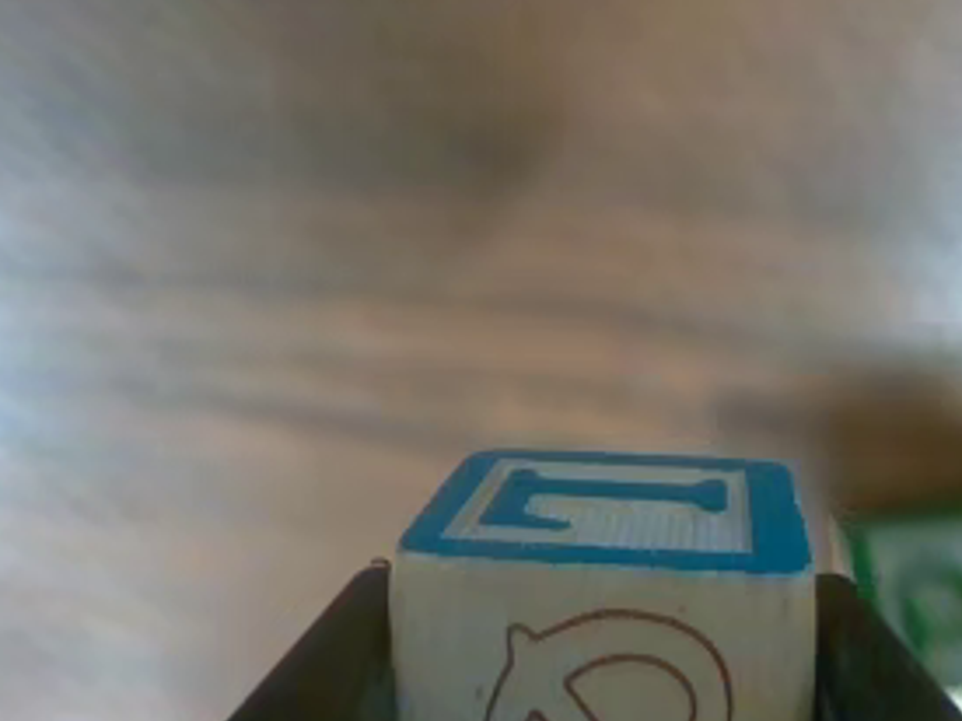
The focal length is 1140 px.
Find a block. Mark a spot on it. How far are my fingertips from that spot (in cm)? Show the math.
Where the fingertips would meet: pixel (592, 634), depth ≈ 9.5 cm
Block: pixel (599, 589), depth ≈ 7.6 cm
Ahead = object depth - fingertip depth = 7.6 - 9.5 = -1.9 cm
Right of the fingertips ≈ 0.1 cm
Down from the fingertips ≈ -1.0 cm
Total distance = √(ahead² + right² + down²) = √((-1.9)² + 0.1² + (-1.0)²) = 2.1 cm
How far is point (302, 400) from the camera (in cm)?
14.2
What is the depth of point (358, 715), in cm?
7.3
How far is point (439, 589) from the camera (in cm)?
7.8
